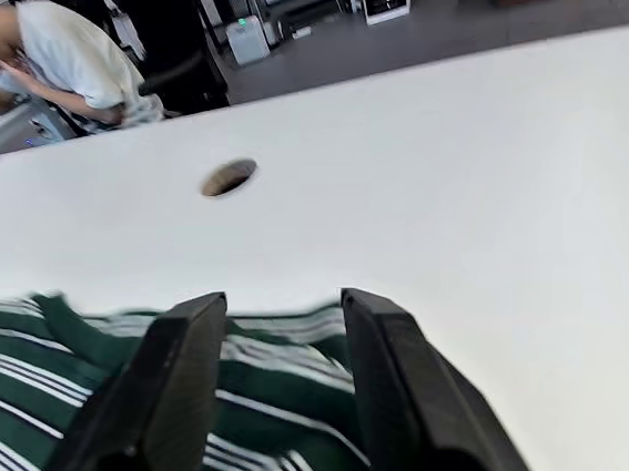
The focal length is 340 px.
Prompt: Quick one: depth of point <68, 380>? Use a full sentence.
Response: Measured from the camera, point <68, 380> is 176 mm away.

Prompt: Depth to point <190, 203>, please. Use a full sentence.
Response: From where the picture was taken, point <190, 203> is about 297 mm away.

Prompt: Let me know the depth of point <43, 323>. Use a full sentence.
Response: Relative to the camera, point <43, 323> sits at a depth of 223 mm.

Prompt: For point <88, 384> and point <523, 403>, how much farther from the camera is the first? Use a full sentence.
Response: From the viewpoint, point <88, 384> is farther than point <523, 403> by approximately 50 mm.

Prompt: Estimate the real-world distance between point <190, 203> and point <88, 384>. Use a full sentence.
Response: Measured in 3D, the distance from point <190, 203> to point <88, 384> is 166 mm.

